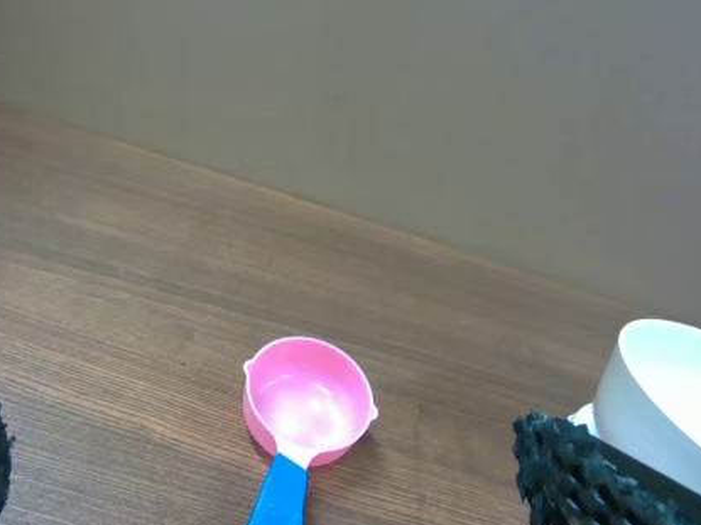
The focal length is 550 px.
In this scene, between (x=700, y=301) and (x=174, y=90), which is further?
(x=700, y=301)

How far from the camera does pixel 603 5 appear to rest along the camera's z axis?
52.9 centimetres

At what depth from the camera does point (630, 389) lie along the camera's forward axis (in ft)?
1.012

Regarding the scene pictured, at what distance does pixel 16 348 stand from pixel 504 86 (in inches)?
19.41

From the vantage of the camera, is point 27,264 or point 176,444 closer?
point 176,444

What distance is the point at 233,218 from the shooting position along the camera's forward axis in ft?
1.737

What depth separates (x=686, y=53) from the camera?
54.7cm

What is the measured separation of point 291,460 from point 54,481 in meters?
0.115

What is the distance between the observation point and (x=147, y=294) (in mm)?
385

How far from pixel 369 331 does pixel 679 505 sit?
14.80 inches

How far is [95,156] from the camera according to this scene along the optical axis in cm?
54.2

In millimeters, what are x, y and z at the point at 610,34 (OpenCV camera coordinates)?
(240, -214, 540)

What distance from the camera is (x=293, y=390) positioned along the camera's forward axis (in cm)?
34.6

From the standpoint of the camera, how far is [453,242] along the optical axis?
64.9 cm

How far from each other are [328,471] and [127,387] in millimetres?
125

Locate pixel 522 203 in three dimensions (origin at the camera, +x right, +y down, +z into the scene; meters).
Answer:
(0.184, -0.065, 0.624)

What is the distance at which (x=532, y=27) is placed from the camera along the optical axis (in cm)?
53.9

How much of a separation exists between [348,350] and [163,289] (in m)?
0.146

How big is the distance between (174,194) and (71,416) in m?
0.294

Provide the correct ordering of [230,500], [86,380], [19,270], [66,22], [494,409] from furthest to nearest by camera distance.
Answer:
1. [66,22]
2. [494,409]
3. [19,270]
4. [86,380]
5. [230,500]

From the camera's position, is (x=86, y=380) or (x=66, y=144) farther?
(x=66, y=144)

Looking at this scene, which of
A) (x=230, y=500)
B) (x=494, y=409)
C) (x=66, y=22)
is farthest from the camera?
(x=66, y=22)

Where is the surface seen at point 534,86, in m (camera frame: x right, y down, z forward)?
(0.180, -0.174, 0.566)
